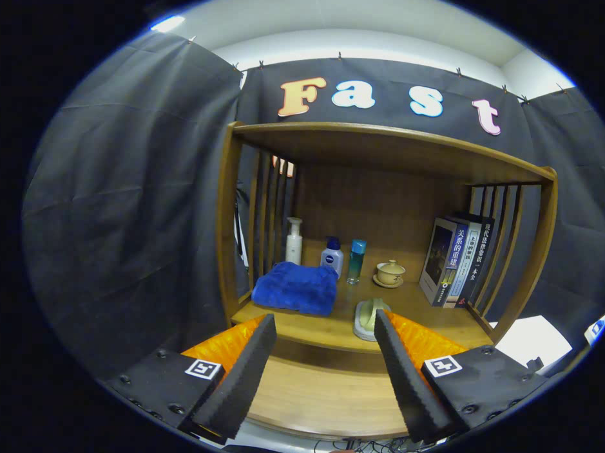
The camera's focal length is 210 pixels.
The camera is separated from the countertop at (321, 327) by 36 centimeters.
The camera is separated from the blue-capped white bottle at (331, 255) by 58 centimeters.
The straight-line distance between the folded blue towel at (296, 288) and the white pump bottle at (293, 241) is 20 centimeters.
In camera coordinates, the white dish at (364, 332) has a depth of 32 centimeters.
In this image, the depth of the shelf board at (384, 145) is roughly 31 centimeters.
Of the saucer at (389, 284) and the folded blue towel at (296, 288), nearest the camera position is the folded blue towel.
